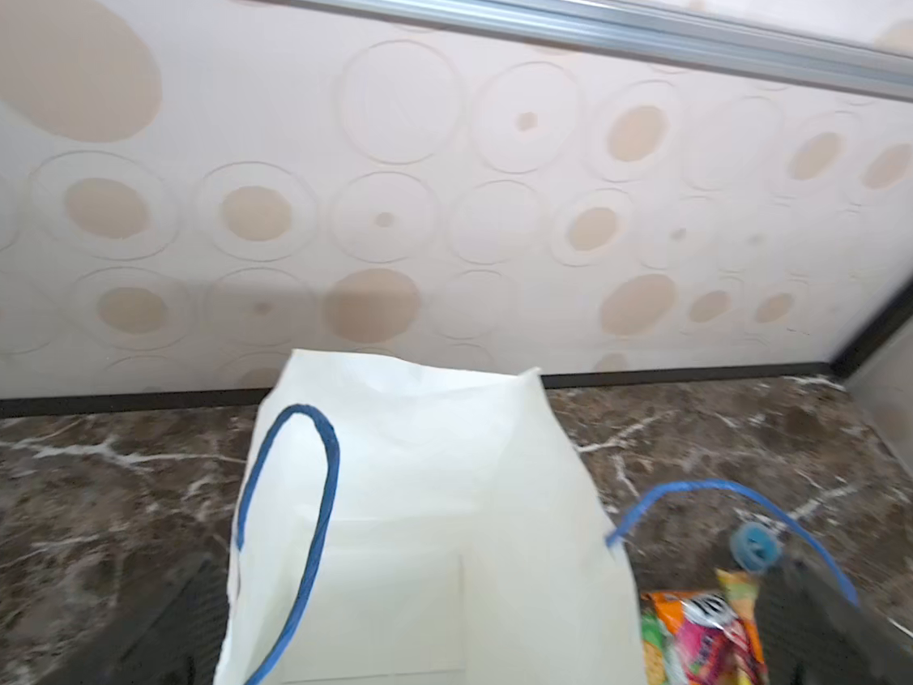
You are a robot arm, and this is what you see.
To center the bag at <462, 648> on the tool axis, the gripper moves 21mm to the left and 383mm down.
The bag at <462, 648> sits 441mm from the gripper's fingertips.
